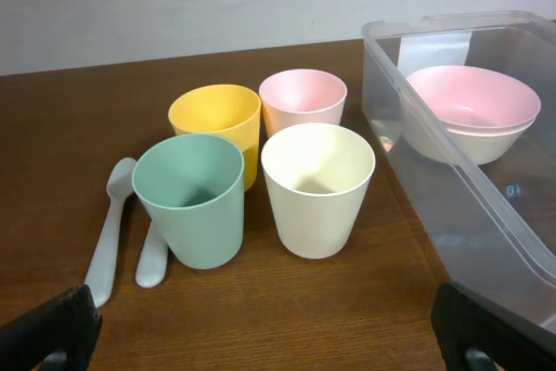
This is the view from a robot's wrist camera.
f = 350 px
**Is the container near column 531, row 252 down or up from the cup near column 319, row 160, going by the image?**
Down

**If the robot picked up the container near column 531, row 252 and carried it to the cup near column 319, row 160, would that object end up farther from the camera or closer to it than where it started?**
Farther

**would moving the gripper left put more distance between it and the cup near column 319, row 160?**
Yes

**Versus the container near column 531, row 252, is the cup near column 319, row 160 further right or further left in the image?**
Left

